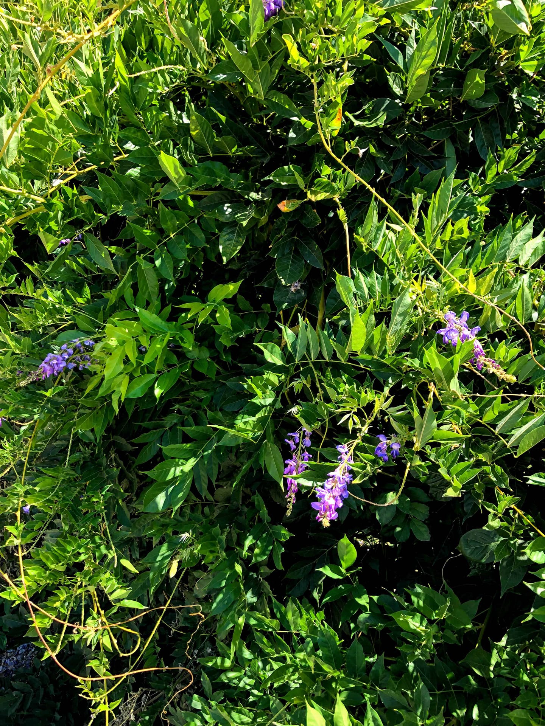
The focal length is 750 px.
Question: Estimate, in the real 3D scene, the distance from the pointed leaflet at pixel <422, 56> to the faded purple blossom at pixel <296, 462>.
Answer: 448 millimeters

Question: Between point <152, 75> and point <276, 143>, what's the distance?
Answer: 165 millimeters

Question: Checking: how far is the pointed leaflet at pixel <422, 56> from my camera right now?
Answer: 789 millimeters

